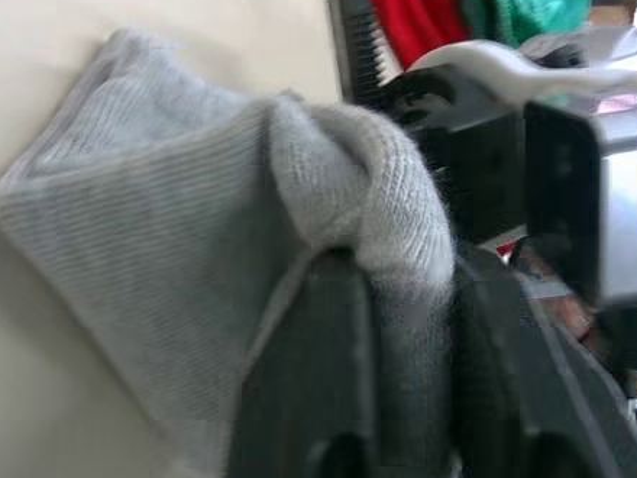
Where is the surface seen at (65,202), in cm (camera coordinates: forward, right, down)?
(10.6, -4.7, -0.7)

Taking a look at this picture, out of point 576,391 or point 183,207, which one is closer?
point 576,391

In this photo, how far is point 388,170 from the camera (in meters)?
0.080

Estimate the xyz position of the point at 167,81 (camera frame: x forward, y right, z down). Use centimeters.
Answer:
(16.1, -4.3, -4.5)

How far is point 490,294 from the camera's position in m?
0.071

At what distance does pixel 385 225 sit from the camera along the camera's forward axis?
0.250ft

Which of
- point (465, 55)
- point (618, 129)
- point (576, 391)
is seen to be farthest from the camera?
point (465, 55)

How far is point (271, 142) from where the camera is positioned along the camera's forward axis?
0.093m

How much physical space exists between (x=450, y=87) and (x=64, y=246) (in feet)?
0.322

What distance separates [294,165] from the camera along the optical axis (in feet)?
0.288

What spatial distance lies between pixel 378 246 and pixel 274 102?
34mm

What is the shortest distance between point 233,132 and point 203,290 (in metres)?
0.032

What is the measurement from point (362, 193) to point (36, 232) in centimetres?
6.7

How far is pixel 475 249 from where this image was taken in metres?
0.088

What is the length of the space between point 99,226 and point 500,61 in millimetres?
105

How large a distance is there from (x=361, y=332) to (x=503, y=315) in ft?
0.059

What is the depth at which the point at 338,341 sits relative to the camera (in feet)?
0.207

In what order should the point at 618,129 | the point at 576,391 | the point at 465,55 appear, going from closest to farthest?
the point at 576,391 < the point at 618,129 < the point at 465,55

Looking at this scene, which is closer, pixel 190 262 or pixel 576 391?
pixel 576 391

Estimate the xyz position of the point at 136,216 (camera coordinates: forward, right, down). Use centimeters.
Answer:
(10.0, -3.2, -0.4)

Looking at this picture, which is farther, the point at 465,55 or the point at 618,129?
the point at 465,55

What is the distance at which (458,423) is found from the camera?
0.076 m

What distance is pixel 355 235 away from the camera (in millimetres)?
81
